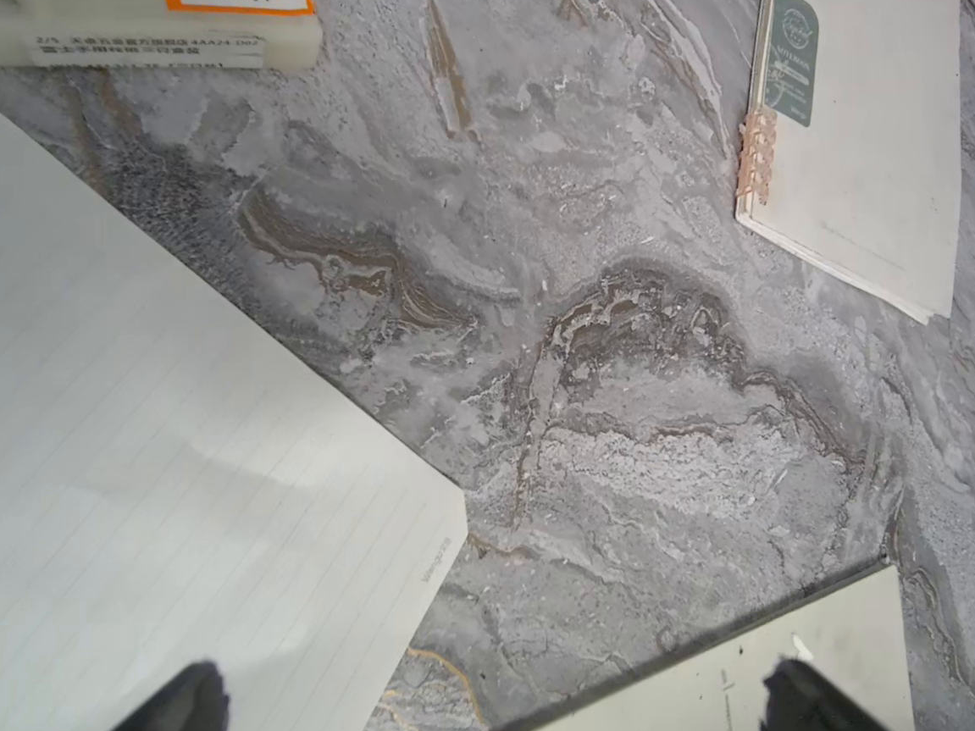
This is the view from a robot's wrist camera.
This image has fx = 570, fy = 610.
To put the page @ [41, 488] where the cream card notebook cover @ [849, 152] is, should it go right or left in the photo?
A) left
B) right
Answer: B) right
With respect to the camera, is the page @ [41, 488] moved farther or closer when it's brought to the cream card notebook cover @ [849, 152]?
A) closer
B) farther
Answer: B) farther
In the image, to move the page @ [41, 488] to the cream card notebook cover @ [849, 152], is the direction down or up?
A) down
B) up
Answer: B) up
